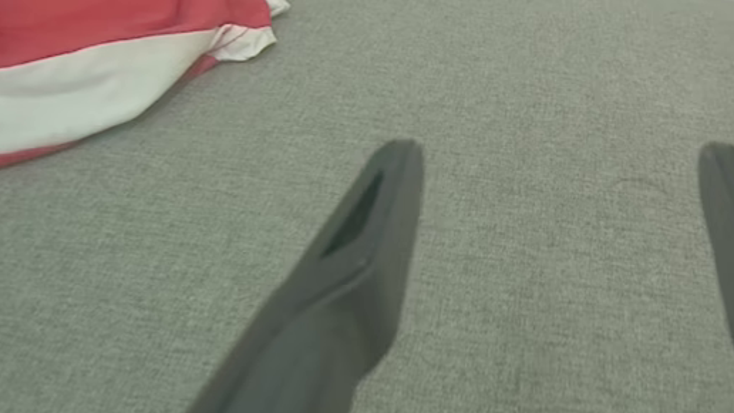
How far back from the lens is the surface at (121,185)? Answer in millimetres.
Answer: Depth: 261 millimetres.
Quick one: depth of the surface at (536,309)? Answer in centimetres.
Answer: Approximately 21.4 centimetres.
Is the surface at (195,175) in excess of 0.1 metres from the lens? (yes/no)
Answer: yes
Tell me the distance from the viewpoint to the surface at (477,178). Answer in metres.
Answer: Depth: 0.257 metres.
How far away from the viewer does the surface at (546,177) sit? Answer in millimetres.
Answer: Its depth is about 256 millimetres.
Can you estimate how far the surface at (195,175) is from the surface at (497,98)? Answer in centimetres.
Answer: About 12.3 centimetres, straight-line.
